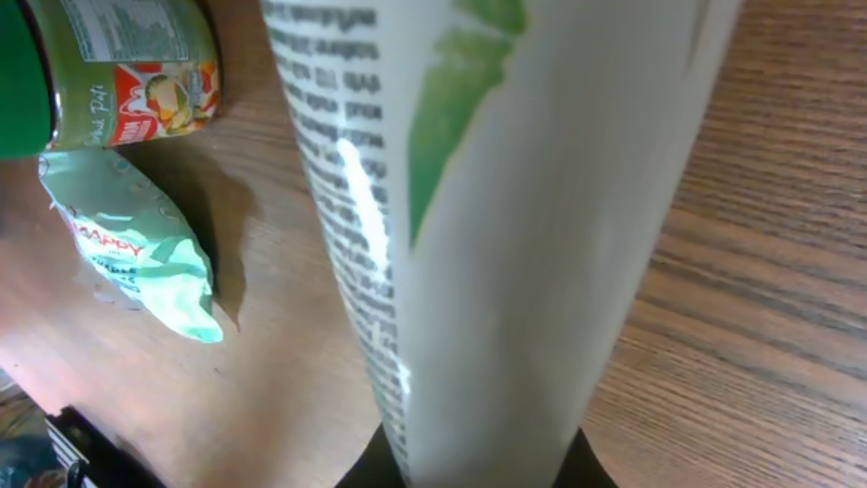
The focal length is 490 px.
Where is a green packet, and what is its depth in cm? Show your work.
Position in the image: (135, 236)
Edge pixels: (105, 276), (172, 203)
Size in pixels = sqrt((172 - 105)^2 + (276 - 203)^2) = 99 px
Actual size: about 4.6 cm
Depth = focal length * actual size / size in pixels = 490 * 4.6 / 99 = 22.8 cm
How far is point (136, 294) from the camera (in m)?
0.24
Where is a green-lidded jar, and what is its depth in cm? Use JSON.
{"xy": [108, 47], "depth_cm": 16.6}
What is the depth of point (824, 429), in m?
0.12
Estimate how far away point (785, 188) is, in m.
0.11
